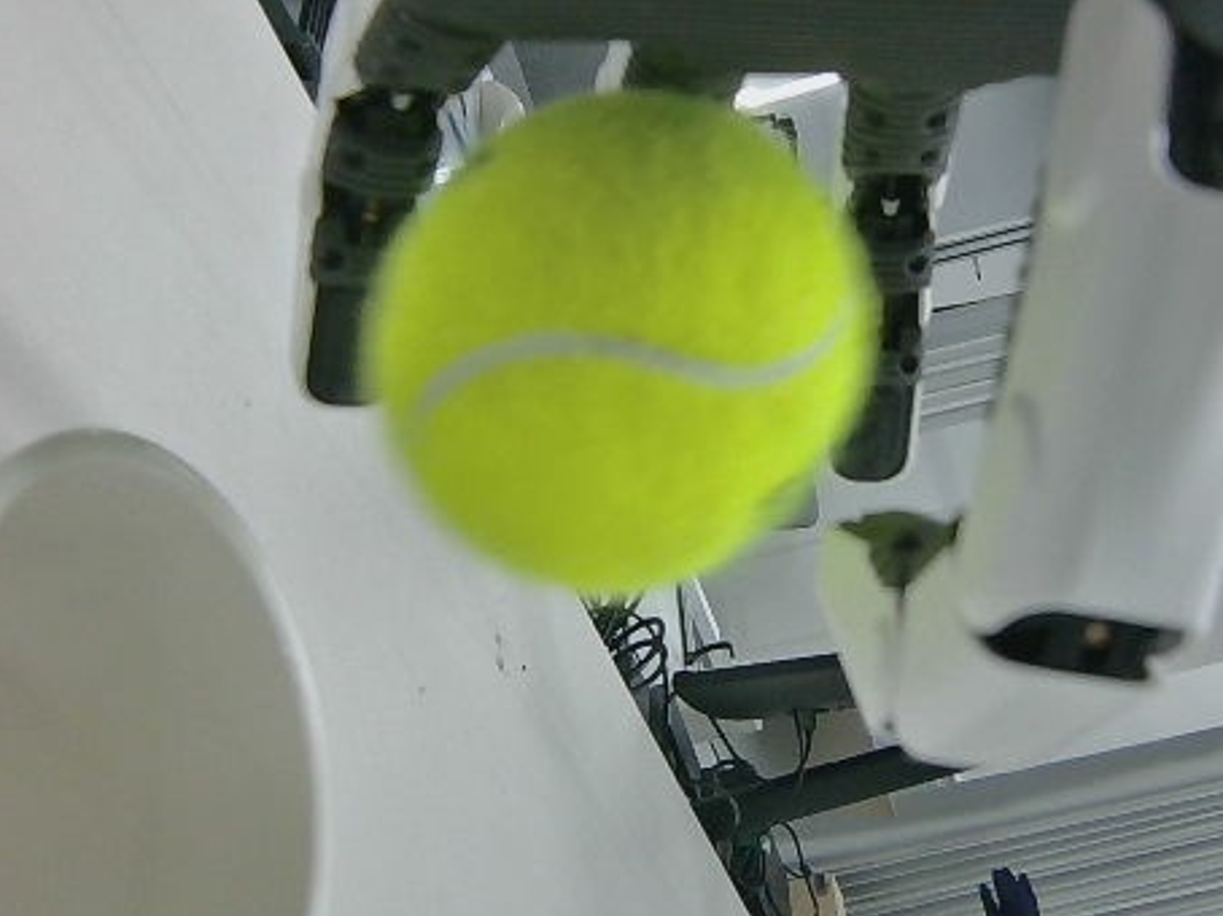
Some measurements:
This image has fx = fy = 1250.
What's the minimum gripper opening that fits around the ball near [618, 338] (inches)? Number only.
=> 2.1
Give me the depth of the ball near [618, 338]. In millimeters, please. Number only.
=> 118
